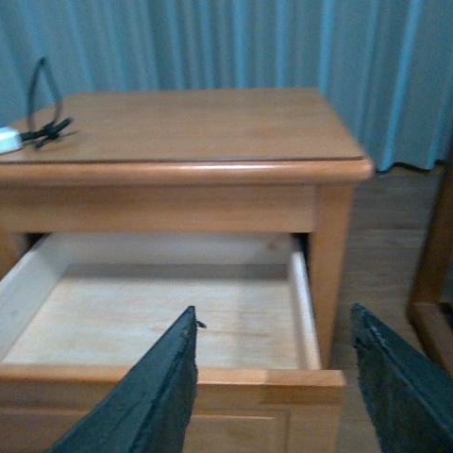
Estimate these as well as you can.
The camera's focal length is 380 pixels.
Operator: Where is the drawer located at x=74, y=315 relative to my fingertips, in my own frame?
a. right 21.4 centimetres; up 25.7 centimetres; forward 27.7 centimetres b. right 21.4 centimetres; down 25.7 centimetres; forward 27.7 centimetres c. left 21.4 centimetres; up 25.7 centimetres; forward 27.7 centimetres d. left 21.4 centimetres; down 25.7 centimetres; forward 27.7 centimetres
Robot: d.
